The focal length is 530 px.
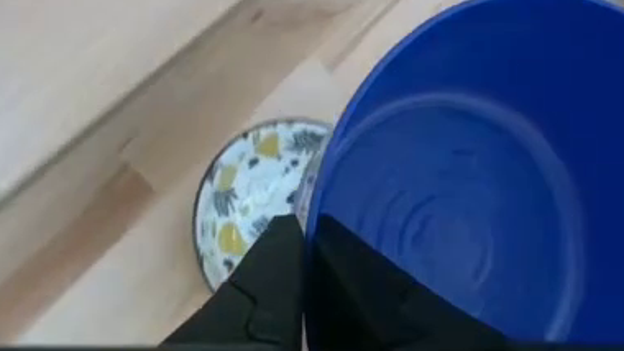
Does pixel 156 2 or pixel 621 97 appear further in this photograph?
pixel 156 2

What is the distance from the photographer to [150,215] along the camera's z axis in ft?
1.028

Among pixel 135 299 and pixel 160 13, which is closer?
pixel 160 13

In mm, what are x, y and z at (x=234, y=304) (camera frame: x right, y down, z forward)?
(-10, 16, 68)

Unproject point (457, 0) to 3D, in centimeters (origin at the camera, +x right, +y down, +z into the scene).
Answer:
(12.0, -14.7, 45.1)

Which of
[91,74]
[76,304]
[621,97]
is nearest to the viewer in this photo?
[621,97]

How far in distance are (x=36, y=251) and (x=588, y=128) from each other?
0.270 metres

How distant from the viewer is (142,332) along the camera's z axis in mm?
297

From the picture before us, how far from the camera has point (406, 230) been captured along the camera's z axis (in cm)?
14.8

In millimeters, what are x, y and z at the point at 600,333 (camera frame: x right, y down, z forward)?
(74, 41, 148)

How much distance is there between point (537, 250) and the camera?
15.9 centimetres

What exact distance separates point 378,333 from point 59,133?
0.138 meters

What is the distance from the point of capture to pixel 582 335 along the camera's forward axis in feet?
0.493

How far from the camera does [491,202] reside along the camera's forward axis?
0.513 ft

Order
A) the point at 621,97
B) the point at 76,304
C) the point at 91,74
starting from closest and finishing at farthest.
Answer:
the point at 621,97 < the point at 91,74 < the point at 76,304

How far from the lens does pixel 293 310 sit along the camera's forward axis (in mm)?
68

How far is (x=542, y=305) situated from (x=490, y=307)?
0.015 meters

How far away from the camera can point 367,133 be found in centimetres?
14.2

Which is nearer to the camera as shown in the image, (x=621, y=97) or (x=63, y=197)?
(x=621, y=97)

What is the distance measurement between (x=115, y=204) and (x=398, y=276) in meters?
0.262

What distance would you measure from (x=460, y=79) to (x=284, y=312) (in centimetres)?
9.8

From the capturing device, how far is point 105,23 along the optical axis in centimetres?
17.9

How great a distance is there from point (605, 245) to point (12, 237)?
277mm
